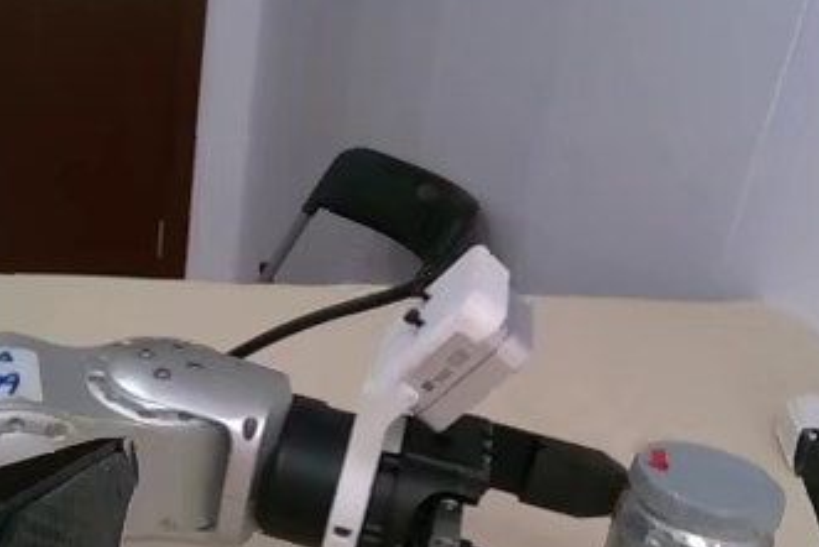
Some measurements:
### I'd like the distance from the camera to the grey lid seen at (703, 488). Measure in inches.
13 in or so.

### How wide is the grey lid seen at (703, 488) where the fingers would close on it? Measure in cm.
Probably around 5 cm.

